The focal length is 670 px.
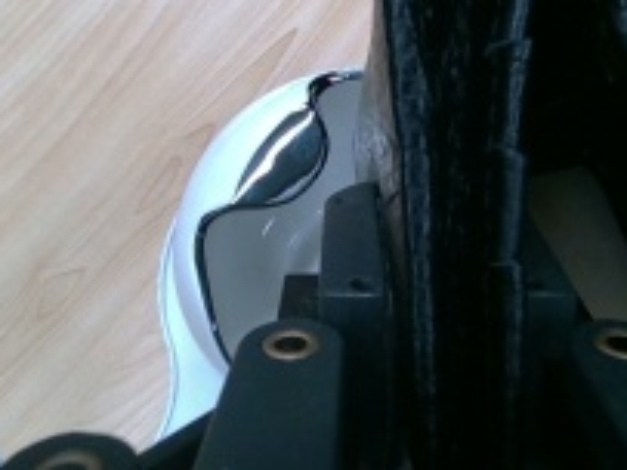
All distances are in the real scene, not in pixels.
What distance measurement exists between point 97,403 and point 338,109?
0.185 meters

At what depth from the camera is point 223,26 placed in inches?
14.50

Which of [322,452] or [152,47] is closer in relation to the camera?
[322,452]

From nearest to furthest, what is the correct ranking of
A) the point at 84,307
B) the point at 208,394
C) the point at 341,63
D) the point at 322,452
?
the point at 322,452 < the point at 208,394 < the point at 84,307 < the point at 341,63

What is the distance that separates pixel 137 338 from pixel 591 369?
0.280 metres

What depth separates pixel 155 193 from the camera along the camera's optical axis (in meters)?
0.343

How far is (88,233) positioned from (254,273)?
0.154 m

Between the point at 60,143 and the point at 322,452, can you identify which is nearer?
the point at 322,452

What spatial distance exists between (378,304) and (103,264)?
0.277 metres

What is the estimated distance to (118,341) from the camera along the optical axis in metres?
0.324

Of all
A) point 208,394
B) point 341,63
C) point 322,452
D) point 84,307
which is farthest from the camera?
point 341,63

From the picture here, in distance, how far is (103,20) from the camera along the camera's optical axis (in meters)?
0.377

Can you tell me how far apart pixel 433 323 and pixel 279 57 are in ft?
0.988

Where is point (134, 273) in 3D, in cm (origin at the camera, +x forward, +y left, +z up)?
(33.3, 8.7, -1.9)

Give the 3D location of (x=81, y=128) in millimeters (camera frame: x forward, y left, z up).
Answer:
(358, 123, 57)

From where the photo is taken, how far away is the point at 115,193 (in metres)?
0.345

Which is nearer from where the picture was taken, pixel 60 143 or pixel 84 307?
pixel 84 307

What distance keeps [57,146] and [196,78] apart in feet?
0.266

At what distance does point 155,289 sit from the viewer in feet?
1.081

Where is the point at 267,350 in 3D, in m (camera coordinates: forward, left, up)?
(0.077, 0.005, -0.013)

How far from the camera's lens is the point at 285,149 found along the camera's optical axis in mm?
218

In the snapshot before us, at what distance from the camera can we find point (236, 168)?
0.218 metres

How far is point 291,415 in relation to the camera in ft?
0.220
